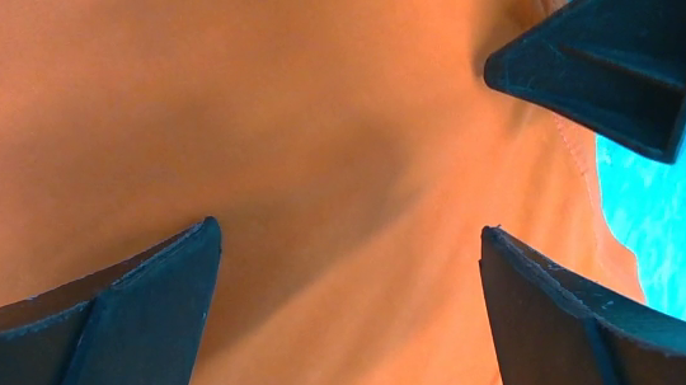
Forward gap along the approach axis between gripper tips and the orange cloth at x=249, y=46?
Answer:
4.8 cm along the approach axis.
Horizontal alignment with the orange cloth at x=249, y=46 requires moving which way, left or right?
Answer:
Left, no doubt.
